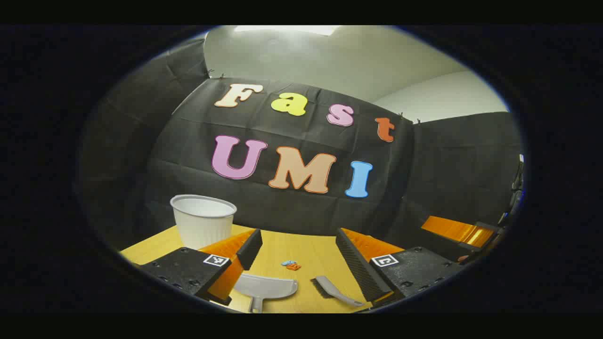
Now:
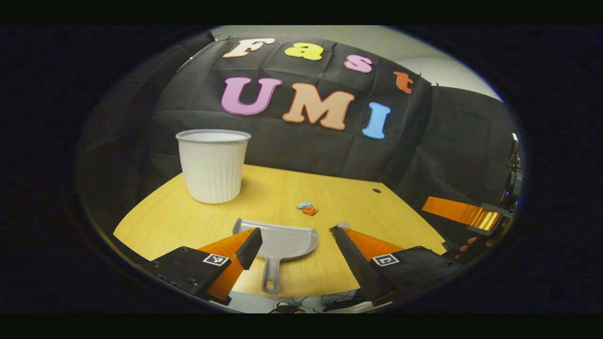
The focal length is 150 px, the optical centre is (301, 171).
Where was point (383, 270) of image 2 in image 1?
on the gripper
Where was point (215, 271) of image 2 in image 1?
on the gripper
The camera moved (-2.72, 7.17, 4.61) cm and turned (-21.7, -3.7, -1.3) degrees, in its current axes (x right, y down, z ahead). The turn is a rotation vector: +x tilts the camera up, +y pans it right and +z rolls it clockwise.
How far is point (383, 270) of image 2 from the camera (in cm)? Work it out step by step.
In image 1: it moves with the camera, so can't triangulate
Estimated depth: about 5.2 cm
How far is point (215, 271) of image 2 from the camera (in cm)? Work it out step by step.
In image 1: it moves with the camera, so can't triangulate
Estimated depth: about 5.0 cm
